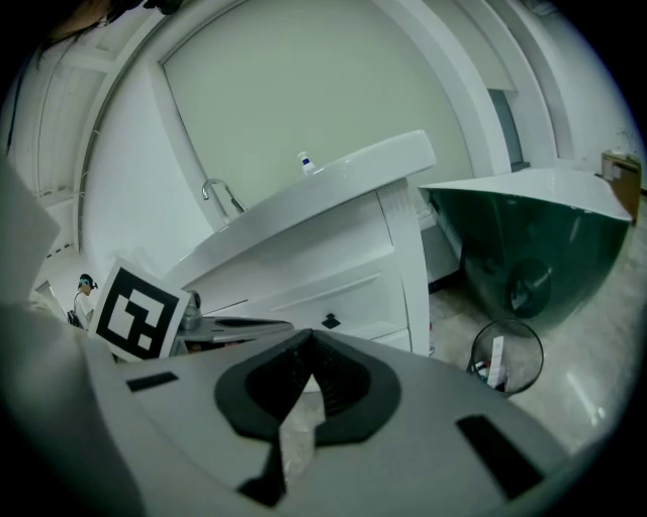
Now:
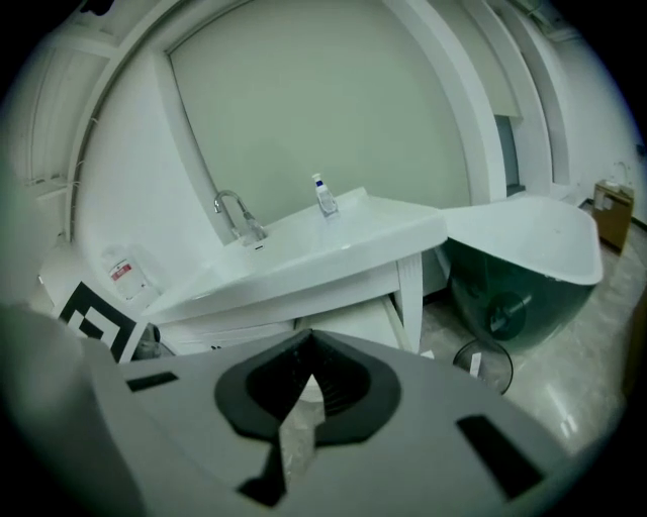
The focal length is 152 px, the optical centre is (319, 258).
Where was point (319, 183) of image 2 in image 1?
[306, 161]
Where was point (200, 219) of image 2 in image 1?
[194, 212]
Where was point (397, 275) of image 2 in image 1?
[388, 223]
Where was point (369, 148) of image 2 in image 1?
[359, 127]
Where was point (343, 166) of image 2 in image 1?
[333, 146]
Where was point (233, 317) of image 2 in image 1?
[207, 295]
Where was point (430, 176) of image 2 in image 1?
hidden
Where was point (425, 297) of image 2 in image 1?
[432, 281]
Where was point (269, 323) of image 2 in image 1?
[244, 300]
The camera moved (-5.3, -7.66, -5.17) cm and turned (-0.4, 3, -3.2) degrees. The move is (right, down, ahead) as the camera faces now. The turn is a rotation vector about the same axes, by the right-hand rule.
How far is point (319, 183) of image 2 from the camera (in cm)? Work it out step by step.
Same point in image 1: (306, 161)
Lens distortion: too large to triangulate
Depth by eye ≈ 53.3 cm
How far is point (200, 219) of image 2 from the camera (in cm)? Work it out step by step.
Same point in image 1: (194, 212)
Lens distortion: too large to triangulate
Depth by eye ≈ 66.4 cm
